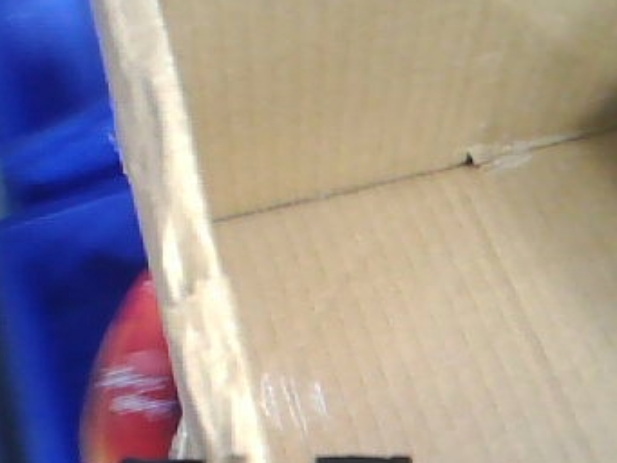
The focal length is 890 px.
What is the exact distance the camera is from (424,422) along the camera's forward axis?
11.92 inches

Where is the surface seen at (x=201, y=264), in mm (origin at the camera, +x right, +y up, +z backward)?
(-13, -4, -107)

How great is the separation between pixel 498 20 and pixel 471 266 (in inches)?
3.54

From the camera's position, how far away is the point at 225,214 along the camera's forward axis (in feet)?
1.146

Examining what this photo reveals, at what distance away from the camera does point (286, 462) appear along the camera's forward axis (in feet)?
1.030

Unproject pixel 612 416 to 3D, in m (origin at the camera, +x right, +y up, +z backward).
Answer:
(0.103, -0.063, -0.311)

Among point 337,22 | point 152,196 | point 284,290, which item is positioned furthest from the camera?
point 284,290

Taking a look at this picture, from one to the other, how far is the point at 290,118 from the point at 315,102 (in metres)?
0.010

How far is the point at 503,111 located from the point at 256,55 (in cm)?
10.8

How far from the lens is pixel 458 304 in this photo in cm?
32.6

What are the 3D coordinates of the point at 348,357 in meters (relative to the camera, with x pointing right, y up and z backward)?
(0.014, -0.045, -0.316)

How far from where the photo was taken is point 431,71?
305mm

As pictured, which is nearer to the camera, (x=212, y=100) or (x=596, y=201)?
(x=212, y=100)

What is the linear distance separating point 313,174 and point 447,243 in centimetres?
5.7

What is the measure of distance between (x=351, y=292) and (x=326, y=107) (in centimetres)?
6.9

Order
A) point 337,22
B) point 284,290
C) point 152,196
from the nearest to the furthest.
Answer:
point 152,196 < point 337,22 < point 284,290

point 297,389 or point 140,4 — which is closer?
point 140,4

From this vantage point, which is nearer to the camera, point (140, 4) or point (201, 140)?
point (140, 4)

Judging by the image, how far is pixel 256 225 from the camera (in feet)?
1.152

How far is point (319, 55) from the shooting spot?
28.3 centimetres

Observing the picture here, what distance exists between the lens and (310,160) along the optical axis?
326 millimetres

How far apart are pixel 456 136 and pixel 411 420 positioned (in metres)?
0.108

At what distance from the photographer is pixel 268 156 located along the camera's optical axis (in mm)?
317
